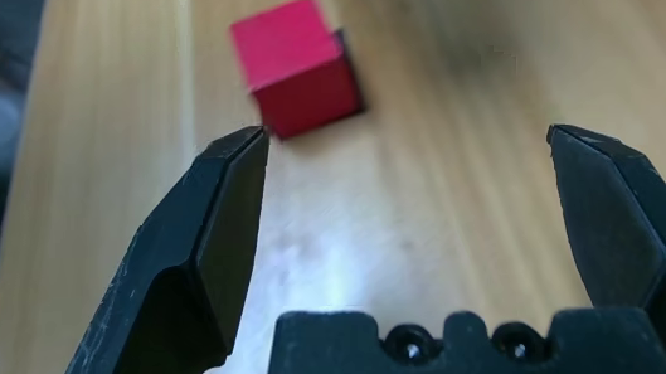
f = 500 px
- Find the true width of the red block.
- Around 4.1 cm across.
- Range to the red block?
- 19.7 cm, roughly.
